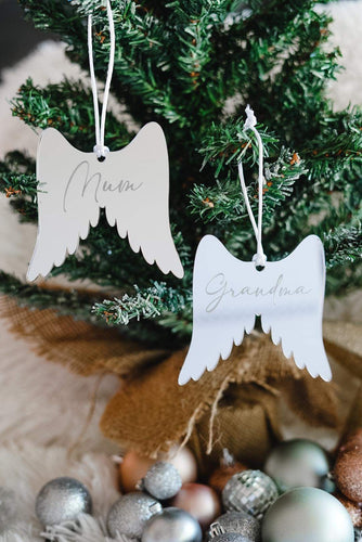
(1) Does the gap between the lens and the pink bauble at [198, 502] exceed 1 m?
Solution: no
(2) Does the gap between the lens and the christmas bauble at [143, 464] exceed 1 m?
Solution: no
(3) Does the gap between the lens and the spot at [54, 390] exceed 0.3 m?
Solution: yes
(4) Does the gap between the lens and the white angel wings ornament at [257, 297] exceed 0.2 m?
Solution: yes
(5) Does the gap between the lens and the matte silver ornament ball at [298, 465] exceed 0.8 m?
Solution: no
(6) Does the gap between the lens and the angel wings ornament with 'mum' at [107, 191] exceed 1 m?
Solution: no
